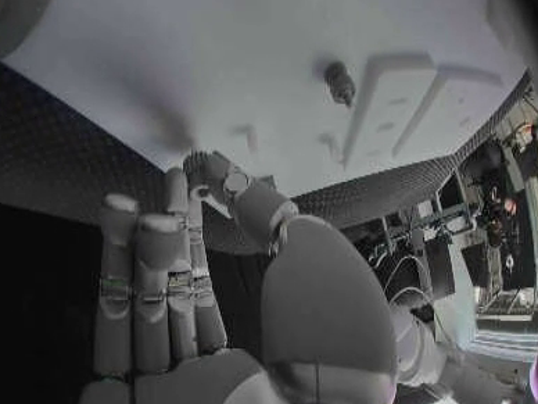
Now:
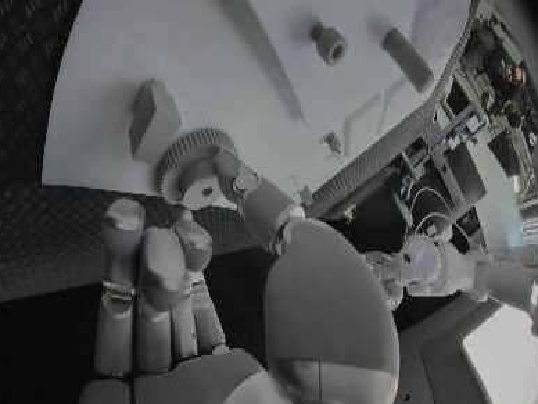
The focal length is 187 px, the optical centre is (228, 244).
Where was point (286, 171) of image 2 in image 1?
[233, 103]
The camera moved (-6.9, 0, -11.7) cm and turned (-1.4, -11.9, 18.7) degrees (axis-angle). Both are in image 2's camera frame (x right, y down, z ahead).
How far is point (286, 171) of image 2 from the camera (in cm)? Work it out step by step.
Same point in image 1: (233, 103)
Lens distortion: too large to triangulate
Estimated depth ≈ 21.6 cm
